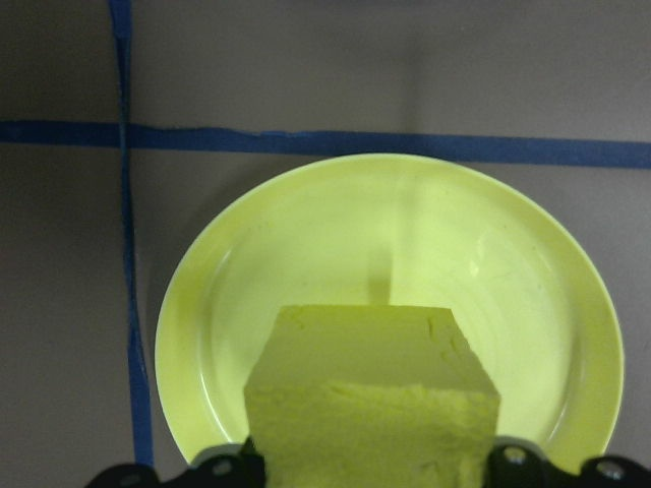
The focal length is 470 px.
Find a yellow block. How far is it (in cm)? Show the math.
Location: (371, 391)
Edge pixels: (244, 395), (498, 395)
Apparent size = 498 − 244 = 254 px
True size ≈ 6.3 cm
Distance = focal length × true size / apparent size = 470 × 6.3 / 254 = 11.7 cm
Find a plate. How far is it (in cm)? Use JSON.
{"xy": [407, 249], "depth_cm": 19.6}
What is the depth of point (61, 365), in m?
0.23
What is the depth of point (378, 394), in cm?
11.6
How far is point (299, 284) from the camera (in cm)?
20.4
